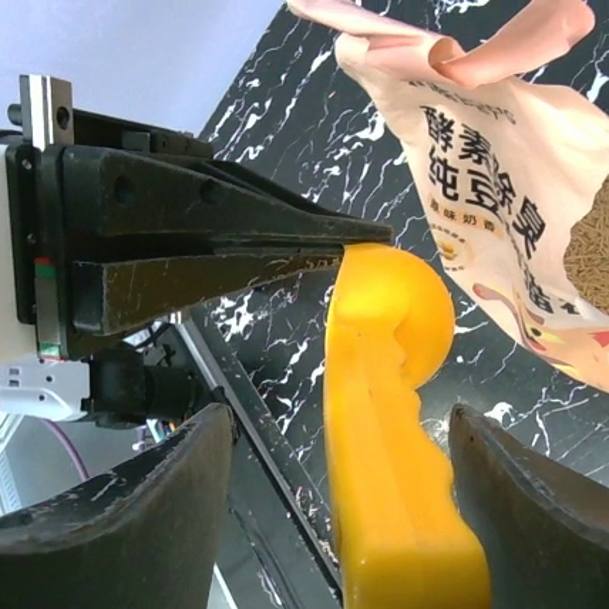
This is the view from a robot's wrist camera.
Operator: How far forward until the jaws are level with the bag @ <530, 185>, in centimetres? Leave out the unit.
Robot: 12.3
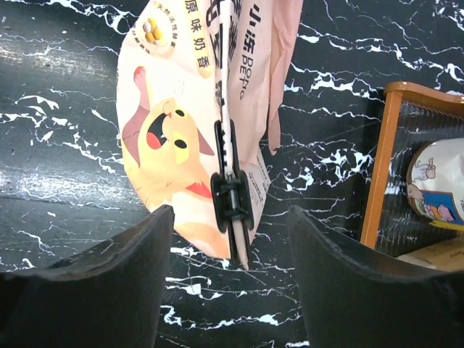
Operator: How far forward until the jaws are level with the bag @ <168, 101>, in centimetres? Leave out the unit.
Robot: 11.1
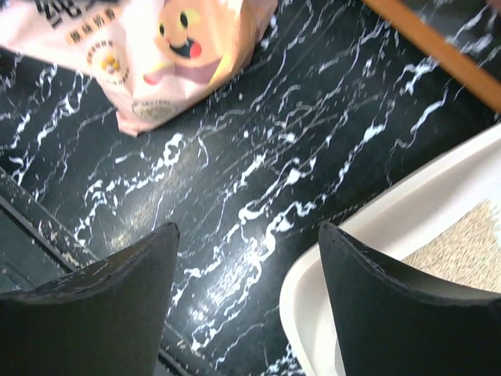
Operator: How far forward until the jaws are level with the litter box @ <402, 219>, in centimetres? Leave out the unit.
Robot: 9.6
